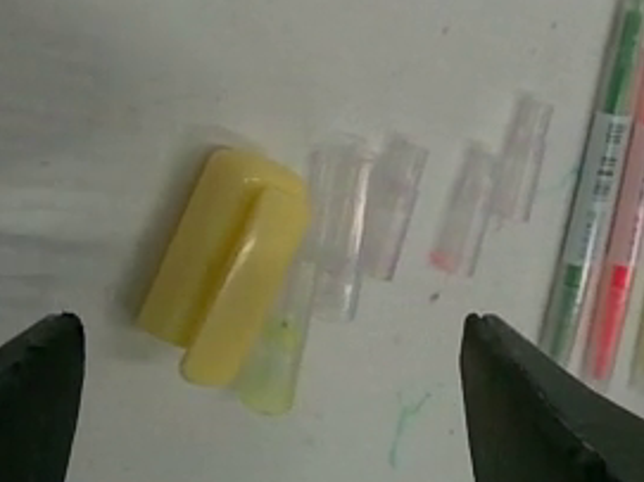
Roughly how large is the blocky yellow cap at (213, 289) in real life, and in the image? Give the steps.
True span ≈ 4.3 cm
Opposite edges: (181, 362), (271, 160)
Span in the image = √((271 - 181)² + (362 - 160)²) = 221 px
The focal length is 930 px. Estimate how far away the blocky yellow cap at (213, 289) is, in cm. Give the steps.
Distance = focal length × true span / span in the image = 930 × 4.3 / 221 = 18.1 cm
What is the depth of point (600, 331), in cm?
31.5
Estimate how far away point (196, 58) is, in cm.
17.7
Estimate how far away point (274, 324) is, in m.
0.207
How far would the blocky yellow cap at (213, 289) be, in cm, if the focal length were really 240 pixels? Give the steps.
Distance = focal length × true span / span in the image = 240 × 4.3 / 221 = 4.7 cm
